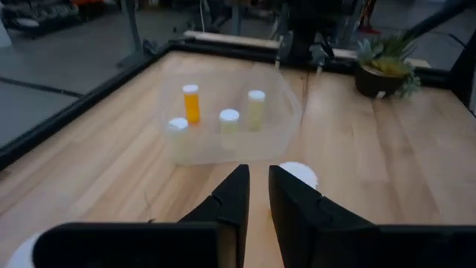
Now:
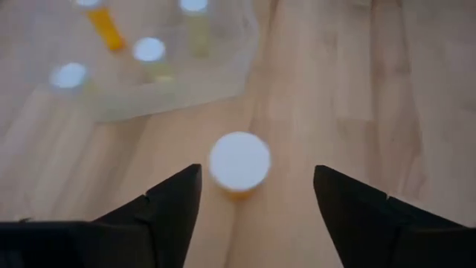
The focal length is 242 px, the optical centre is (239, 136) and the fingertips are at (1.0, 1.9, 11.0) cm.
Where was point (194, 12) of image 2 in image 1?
[256, 99]
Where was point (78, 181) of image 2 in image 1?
[160, 202]
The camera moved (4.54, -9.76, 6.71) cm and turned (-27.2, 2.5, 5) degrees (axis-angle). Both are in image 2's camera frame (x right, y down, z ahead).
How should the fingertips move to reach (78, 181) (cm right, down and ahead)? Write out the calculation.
Same point in image 1: (160, 202)
Lens distortion: small
Corrected for the turn = (160, 202) rotated by (27.2, -2.5, -5) degrees = (151, 92)
Shift in y = 92 - 181 = -89 px
Pixels from centre = 92 - 136 = -44 px
Depth = (focal length * move down - pixels from centre * move ahead) / shift = (242 * (-9.76) - (-44) * 6.71) / (-89) = (-2361.92 - (-295.24)) / (-89) = -2066.68 / (-89) = 23.2 cm
Right of the camera ≈ -15.7 cm
Down from the camera ≈ 4.4 cm
Offset = (right, down, depth) - fingertips = (-15.7, 4.4, 23.2) - (1.0, 1.9, 11.0) = (-16.7, 2.5, 12.2) cm
Between the fingers? no
